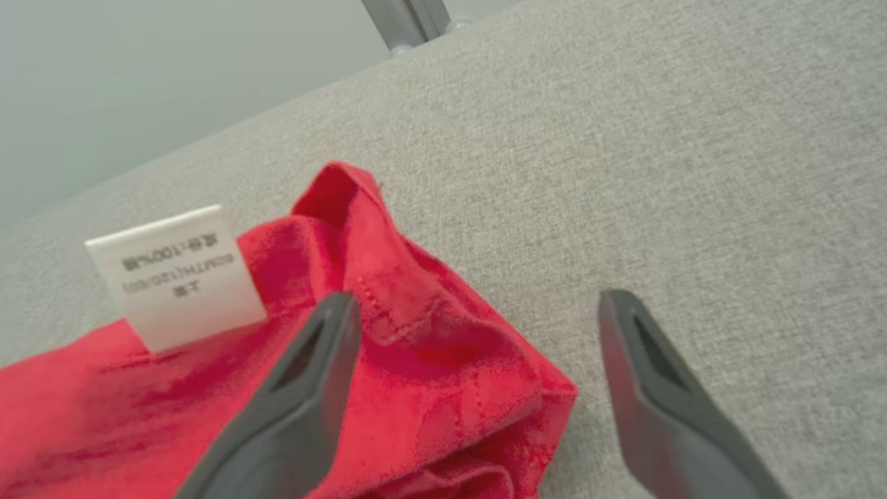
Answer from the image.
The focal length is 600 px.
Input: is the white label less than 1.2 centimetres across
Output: no
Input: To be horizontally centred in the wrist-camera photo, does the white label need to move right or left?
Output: right
